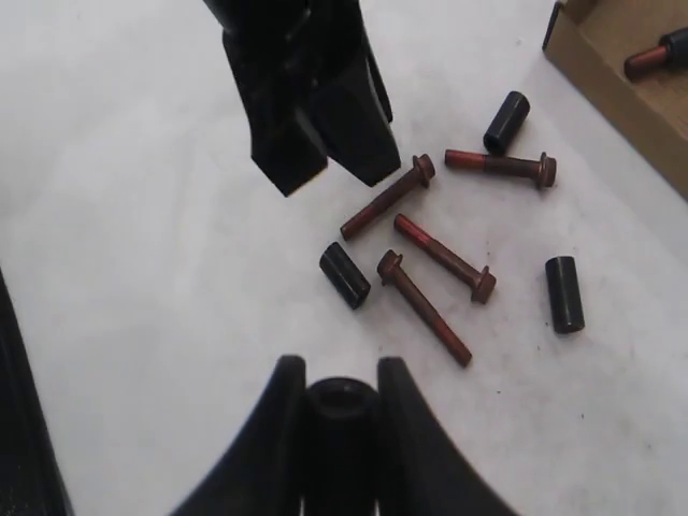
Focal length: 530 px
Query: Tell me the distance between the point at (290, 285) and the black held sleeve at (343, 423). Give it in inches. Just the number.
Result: 8.8
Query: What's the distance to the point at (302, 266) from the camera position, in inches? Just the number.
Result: 12.6
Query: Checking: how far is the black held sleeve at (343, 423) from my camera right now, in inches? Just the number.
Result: 3.8
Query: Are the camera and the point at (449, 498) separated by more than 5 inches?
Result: Nope
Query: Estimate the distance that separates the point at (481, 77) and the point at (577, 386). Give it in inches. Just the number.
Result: 7.5
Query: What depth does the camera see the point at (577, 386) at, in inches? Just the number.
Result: 10.9
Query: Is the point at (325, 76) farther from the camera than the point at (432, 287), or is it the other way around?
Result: point at (432, 287)
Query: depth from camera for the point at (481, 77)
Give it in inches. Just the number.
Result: 13.3
